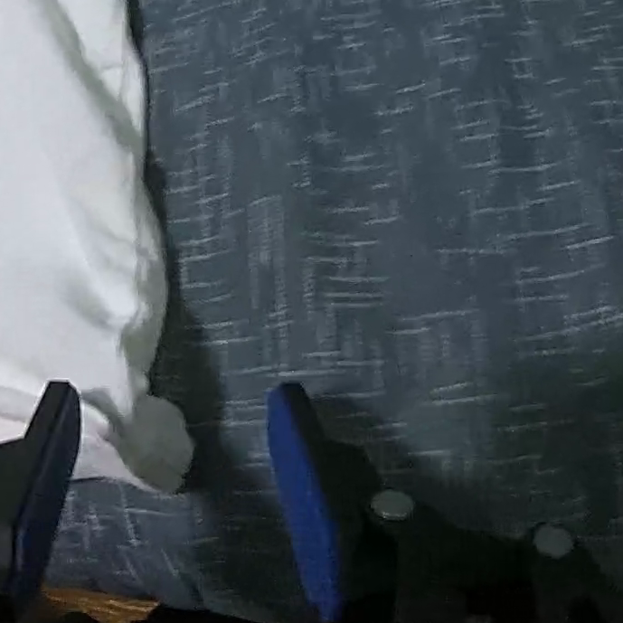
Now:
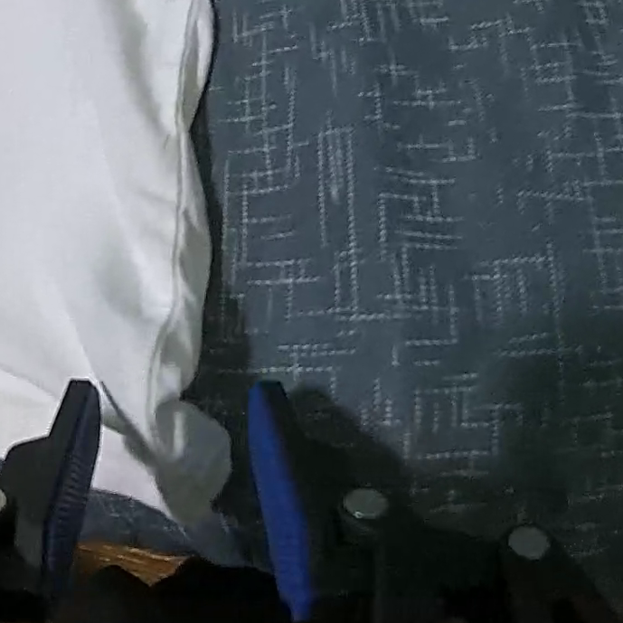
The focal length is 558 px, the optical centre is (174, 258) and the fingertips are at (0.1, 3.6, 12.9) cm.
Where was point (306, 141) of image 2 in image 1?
[240, 209]
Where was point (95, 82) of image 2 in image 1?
[53, 141]
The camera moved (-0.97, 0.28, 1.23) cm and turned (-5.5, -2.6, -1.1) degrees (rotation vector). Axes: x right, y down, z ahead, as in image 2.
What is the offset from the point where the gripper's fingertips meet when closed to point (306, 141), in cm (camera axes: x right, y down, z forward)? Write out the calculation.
In image 1: (240, 209)
Lens distortion: too large to triangulate
Depth by eye ≈ 15.3 cm
Right of the camera = (x - centre x) · depth / focal length = (306 - 174) · 15.3 / 558 = 3.6 cm
Down from the camera = (y - centre y) · depth / focal length = (141 - 258) · 15.3 / 558 = -3.2 cm
Offset = (right, down, depth) - fingertips = (3.6, -3.2, 15.3) - (0.1, 3.6, 12.9) = (3.5, -6.8, 2.4) cm
Would closing now pinch that exact spot? no
